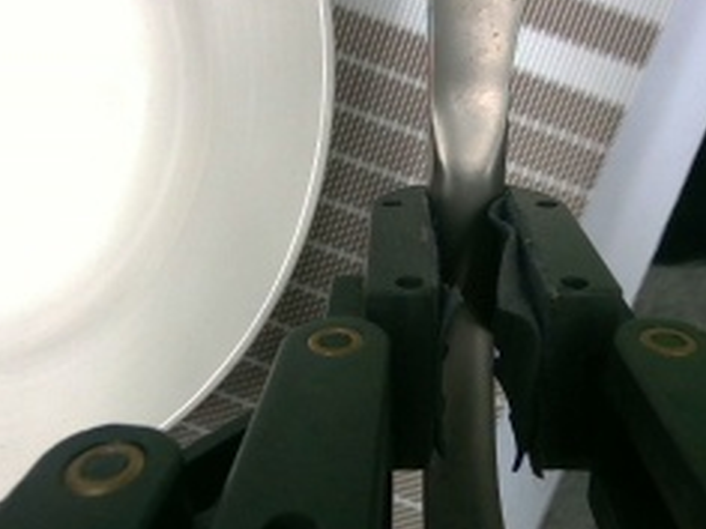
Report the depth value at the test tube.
no test tube in view

